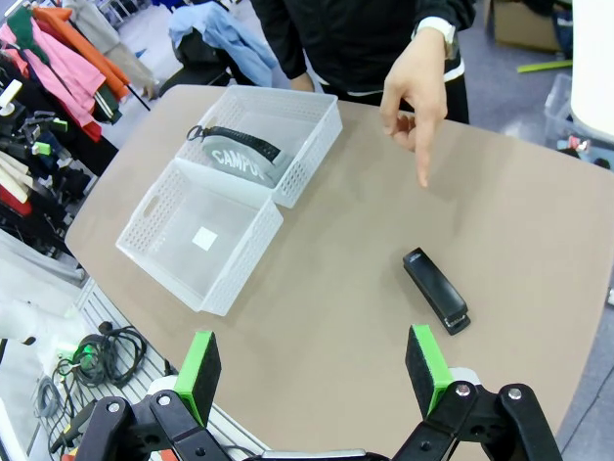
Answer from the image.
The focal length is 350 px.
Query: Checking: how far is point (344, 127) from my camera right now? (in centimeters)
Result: 65.3 cm from the camera.
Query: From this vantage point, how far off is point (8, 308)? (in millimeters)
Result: 649 mm from the camera.
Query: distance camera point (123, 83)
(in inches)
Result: 68.4 in.
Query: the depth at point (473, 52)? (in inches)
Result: Point (473, 52) sits about 72.8 in away.
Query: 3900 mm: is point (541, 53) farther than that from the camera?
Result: No.
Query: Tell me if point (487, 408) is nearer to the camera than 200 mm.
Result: Yes.
